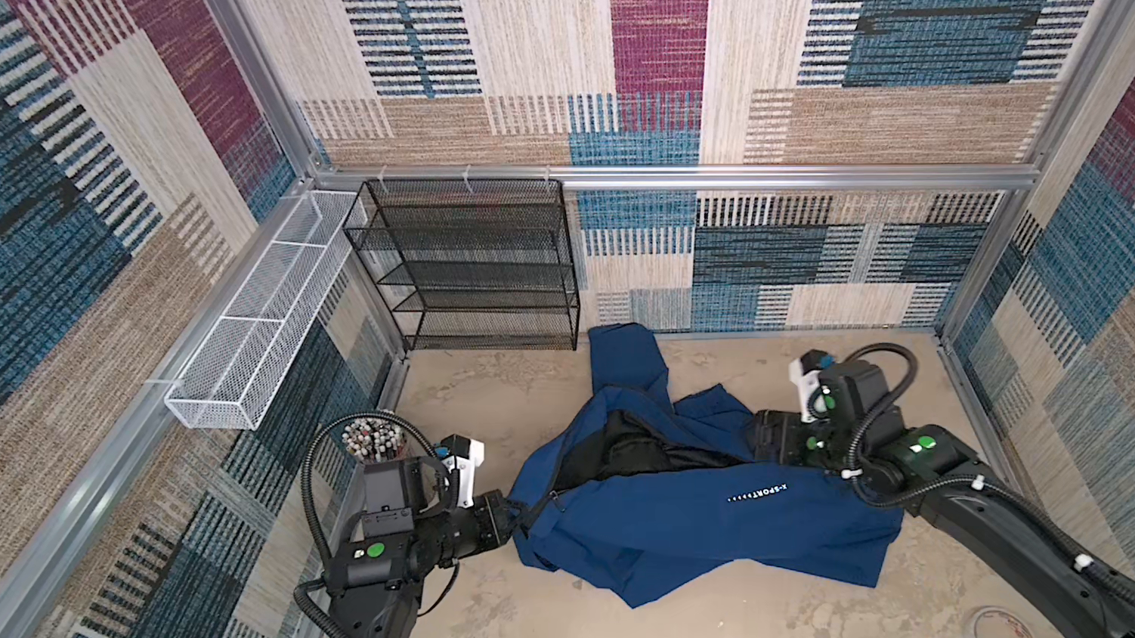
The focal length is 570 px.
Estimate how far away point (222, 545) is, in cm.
76.1
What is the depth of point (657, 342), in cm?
121.2
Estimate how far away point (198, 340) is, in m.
0.689
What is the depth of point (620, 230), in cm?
107.0
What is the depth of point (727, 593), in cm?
89.2
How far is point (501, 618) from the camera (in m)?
0.867
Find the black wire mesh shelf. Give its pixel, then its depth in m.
(459, 264), 1.119 m
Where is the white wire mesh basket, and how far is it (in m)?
(230, 382), 0.713 m
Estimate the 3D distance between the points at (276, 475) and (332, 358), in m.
0.246
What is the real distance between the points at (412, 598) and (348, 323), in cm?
72.5
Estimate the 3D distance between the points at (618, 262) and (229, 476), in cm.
71.6
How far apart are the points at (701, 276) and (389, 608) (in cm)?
84.5
